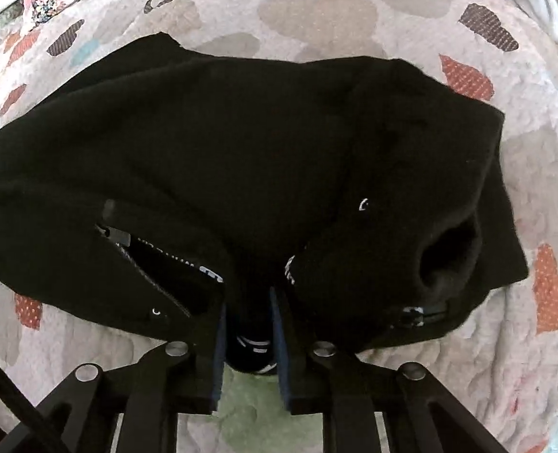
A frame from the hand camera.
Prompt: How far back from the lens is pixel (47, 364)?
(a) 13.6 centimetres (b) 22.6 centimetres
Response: a

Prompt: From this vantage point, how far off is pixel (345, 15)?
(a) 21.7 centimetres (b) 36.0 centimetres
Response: a

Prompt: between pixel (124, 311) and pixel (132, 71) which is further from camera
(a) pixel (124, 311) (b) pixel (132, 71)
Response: b

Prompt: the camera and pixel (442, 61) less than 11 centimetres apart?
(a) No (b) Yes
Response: a

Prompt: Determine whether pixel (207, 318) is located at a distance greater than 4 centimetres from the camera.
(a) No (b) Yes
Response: b

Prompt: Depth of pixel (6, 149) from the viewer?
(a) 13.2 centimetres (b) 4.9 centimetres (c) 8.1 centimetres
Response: a

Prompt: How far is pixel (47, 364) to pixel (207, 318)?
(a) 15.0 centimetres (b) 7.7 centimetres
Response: a

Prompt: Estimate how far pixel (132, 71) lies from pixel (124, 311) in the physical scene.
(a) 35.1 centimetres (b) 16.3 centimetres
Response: b

